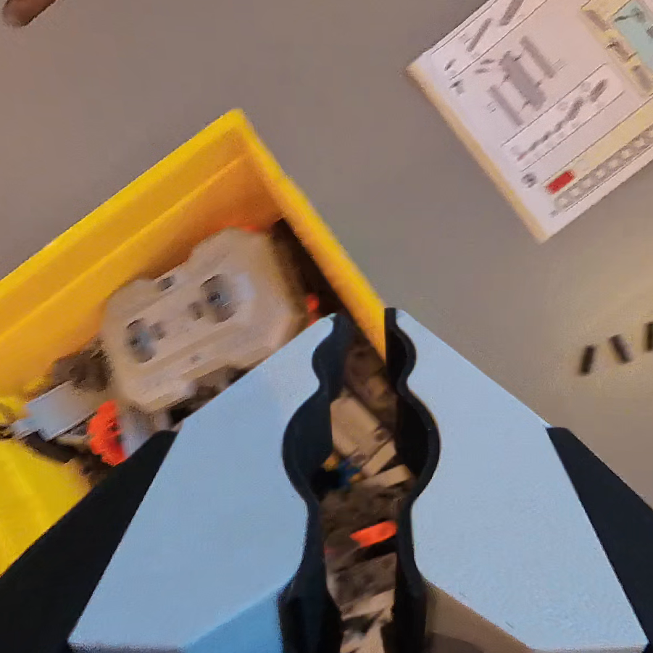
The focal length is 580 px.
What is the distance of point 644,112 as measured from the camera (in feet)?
1.013

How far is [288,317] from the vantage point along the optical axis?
26.3cm

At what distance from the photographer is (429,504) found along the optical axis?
0.079 m

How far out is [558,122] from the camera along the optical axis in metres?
0.321

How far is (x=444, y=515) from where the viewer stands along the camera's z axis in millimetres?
77

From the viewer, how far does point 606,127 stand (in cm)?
31.4

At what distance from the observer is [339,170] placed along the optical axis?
343mm

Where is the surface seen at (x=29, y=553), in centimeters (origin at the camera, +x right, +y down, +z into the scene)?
(-3.8, 3.0, 7.7)

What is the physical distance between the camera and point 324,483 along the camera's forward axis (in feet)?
1.029

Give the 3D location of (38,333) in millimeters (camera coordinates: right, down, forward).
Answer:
(-140, 5, 301)

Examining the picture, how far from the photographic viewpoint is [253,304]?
26.5 centimetres
